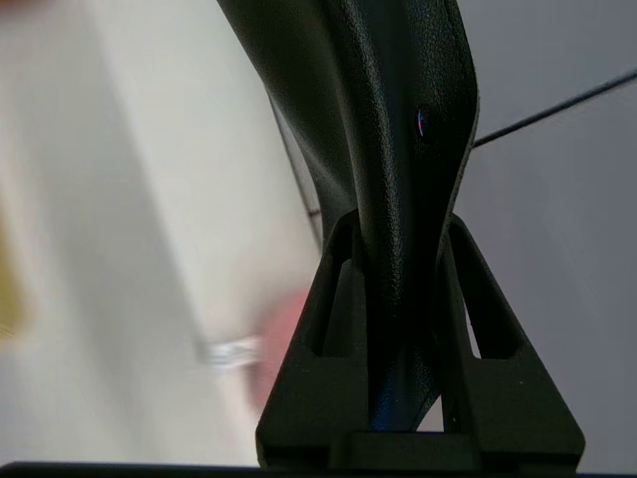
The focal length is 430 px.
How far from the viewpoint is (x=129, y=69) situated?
0.401 m

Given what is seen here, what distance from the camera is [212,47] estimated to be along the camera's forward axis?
17.91 inches

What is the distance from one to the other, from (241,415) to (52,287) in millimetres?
185

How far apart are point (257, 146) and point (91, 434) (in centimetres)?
29.3

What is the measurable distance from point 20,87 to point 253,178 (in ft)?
0.650

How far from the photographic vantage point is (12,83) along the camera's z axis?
1.135 feet

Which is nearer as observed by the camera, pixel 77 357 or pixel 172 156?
pixel 77 357

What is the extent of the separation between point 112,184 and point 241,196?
116 millimetres

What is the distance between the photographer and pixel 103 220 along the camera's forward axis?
36.0 cm

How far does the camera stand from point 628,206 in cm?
32.9

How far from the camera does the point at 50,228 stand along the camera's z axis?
33.8 centimetres

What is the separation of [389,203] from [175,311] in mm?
320

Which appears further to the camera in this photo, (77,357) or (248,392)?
(248,392)

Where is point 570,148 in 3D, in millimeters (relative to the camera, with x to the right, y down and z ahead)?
(218, -78, 350)

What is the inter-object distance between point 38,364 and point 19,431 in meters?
0.042

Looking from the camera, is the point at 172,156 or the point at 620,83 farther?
the point at 172,156

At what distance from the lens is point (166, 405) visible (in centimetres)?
35.6

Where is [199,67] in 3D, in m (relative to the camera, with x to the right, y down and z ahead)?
(-0.119, -0.173, 0.442)

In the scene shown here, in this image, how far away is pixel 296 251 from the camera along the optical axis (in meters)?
0.460

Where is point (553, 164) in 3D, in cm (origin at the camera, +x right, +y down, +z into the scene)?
(20.6, -6.6, 35.9)

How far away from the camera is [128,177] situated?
37.9 cm
